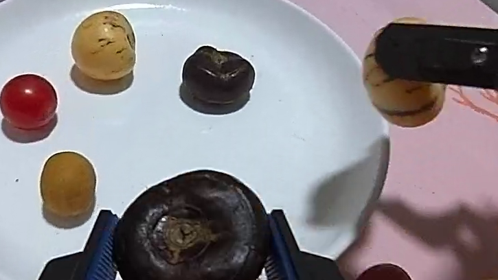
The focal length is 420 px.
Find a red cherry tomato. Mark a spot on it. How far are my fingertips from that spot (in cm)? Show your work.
Where the fingertips would meet: at (188, 229), depth ~ 13.1 cm
Red cherry tomato: at (29, 101), depth ~ 20.6 cm
Ahead = object depth - fingertip depth = 20.6 - 13.1 = 7.5 cm
Right of the fingertips ~ -8.2 cm
Down from the fingertips ~ -4.4 cm
Straight-line distance = sqrt(ahead**2 + right**2 + down**2) = sqrt(7.5**2 + (-8.2)**2 + (-4.4)**2) = 12.0 cm
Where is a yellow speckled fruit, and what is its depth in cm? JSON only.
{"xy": [407, 104], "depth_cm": 13.4}
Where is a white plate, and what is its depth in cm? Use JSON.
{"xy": [308, 138], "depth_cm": 23.3}
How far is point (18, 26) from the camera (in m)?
0.265
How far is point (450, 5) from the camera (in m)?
0.377
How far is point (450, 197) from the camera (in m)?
0.217
